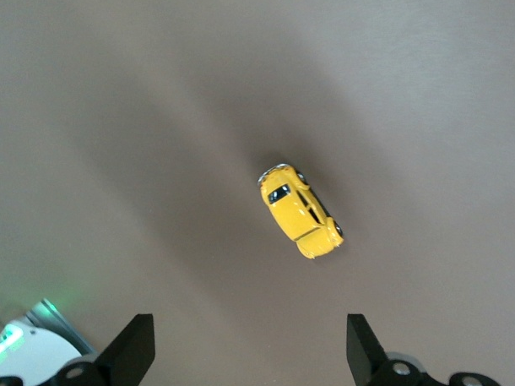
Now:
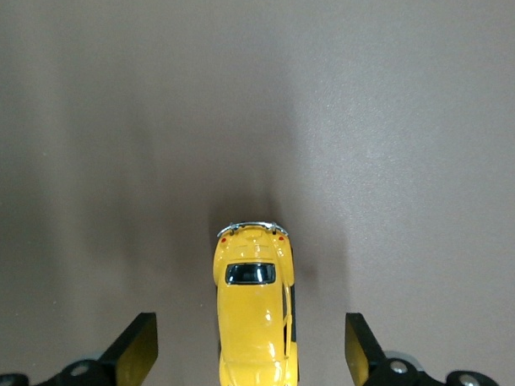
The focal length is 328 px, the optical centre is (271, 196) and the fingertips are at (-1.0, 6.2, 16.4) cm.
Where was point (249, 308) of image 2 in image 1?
[288, 210]
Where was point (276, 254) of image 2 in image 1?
[287, 178]
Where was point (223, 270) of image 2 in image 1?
[267, 199]
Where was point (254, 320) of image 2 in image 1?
[294, 214]
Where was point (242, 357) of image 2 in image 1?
[301, 235]
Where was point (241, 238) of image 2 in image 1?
[269, 179]
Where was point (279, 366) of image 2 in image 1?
[325, 231]
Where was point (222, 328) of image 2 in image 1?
[281, 225]
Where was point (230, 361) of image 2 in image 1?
[296, 240]
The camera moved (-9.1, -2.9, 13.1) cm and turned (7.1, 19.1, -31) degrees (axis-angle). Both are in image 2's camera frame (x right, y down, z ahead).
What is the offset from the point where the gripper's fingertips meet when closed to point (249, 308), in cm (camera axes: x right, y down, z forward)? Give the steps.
Same point in image 1: (288, 210)
Lens distortion: small
Without the rotation = (288, 210) rotated by (-7.1, -19.1, 31) degrees = (159, 228)
Disparity in x = 159 - 249 = -90 px
Pixels from centre = 159 - 271 = -112 px
Depth = (focal length * move right - pixels from centre * move ahead) / disparity = (328 * (-9.1) - (-112) * 13.1) / (-90) = (-2984.8 - (-1467.2)) / (-90) = -1517.6 / (-90) = 16.9 cm
Right of the camera = (x - centre x) * depth / focal length = (249 - 271) * 16.9 / 328 = -1.1 cm
Down from the camera = (y - centre y) * depth / focal length = (308 - 196) * 16.9 / 328 = 5.8 cm
From the fingertips = (right, down, depth) - fingertips = (-1.1, 5.8, 16.9) - (-1.0, 6.2, 16.4) = (-0.1, -0.4, 0.5) cm
If I closed now, would that point be between the fingertips? yes
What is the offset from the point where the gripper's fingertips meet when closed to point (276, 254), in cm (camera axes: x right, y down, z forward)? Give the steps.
Same point in image 1: (287, 178)
Lens distortion: small
Without the rotation = (287, 178) rotated by (-7.1, -19.1, 31) degrees = (177, 198)
Disparity in x = 177 - 276 = -99 px
Pixels from centre = 177 - 271 = -94 px
Depth = (focal length * move right - pixels from centre * move ahead) / disparity = (328 * (-9.1) - (-94) * 13.1) / (-99) = (-2984.8 - (-1231.4)) / (-99) = -1753.4 / (-99) = 17.7 cm
Right of the camera = (x - centre x) * depth / focal length = (276 - 271) * 17.7 / 328 = 0.3 cm
Down from the camera = (y - centre y) * depth / focal length = (254 - 196) * 17.7 / 328 = 3.1 cm
From the fingertips = (right, down, depth) - fingertips = (0.3, 3.1, 17.7) - (-1.0, 6.2, 16.4) = (1.3, -3.1, 1.3) cm
If I closed now, would that point be between the fingertips? no
